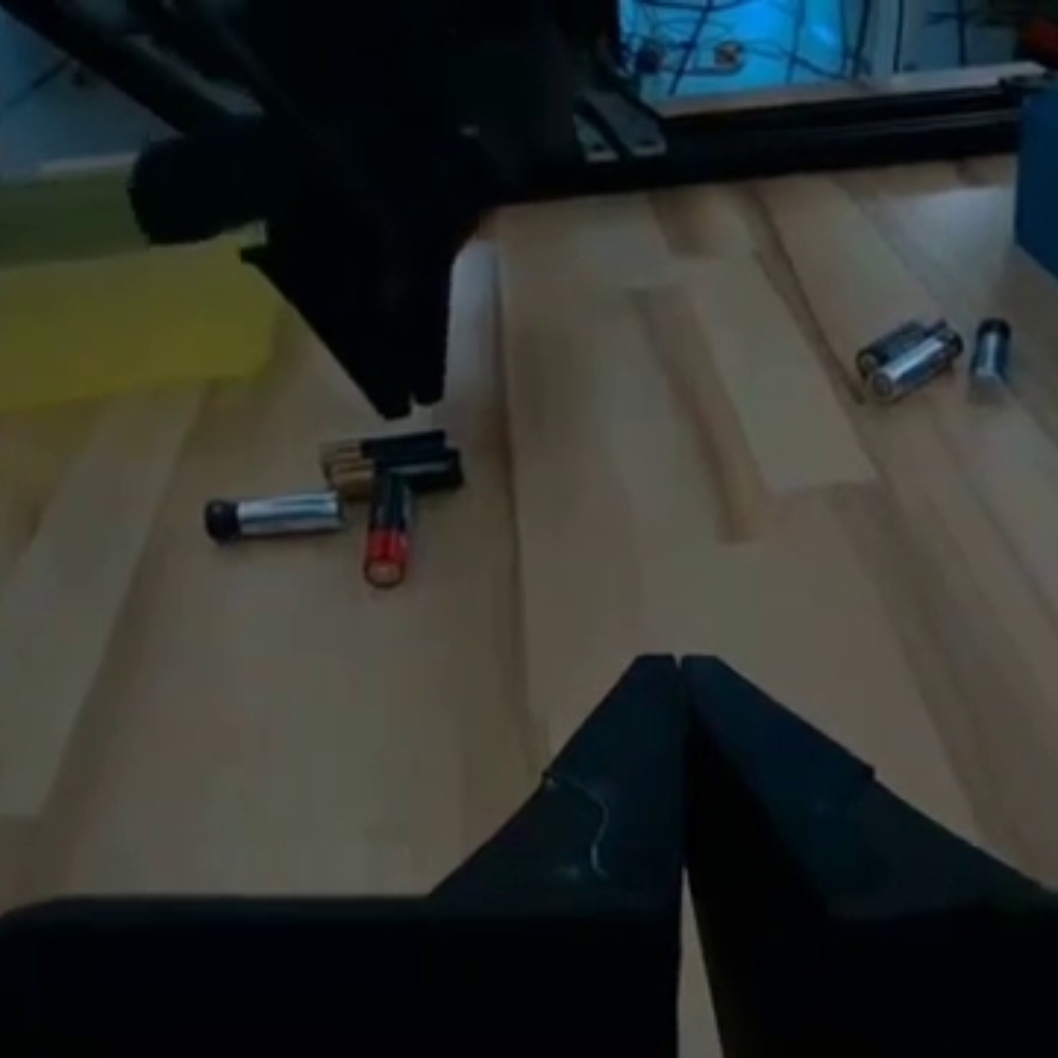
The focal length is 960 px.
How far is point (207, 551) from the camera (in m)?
0.345
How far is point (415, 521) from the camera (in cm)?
35.1
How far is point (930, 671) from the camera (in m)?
0.280
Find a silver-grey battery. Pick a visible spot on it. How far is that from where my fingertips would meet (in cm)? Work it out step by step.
Where the fingertips would meet: pixel (673, 695), depth ≈ 10.9 cm
Silver-grey battery: pixel (310, 512), depth ≈ 34.4 cm
Ahead = object depth - fingertip depth = 34.4 - 10.9 = 23.5 cm
Right of the fingertips ≈ -10.8 cm
Down from the fingertips ≈ -2.6 cm
Straight-line distance = sqrt(ahead^2 + right^2 + down^2) = sqrt(23.5^2 + (-10.8)^2 + (-2.6)^2) = 26.0 cm
